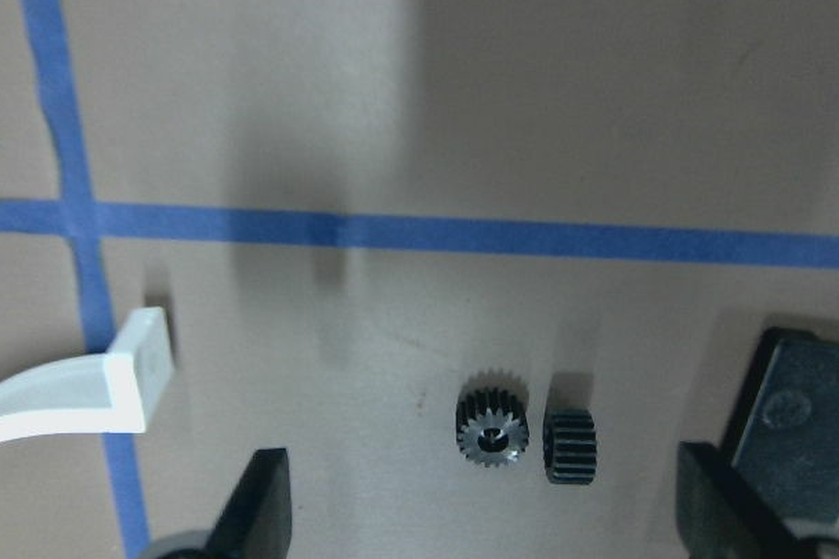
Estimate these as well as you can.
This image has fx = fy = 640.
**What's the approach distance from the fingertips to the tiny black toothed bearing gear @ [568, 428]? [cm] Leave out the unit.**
2.6

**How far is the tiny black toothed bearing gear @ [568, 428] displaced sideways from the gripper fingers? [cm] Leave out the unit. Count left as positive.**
-2.8

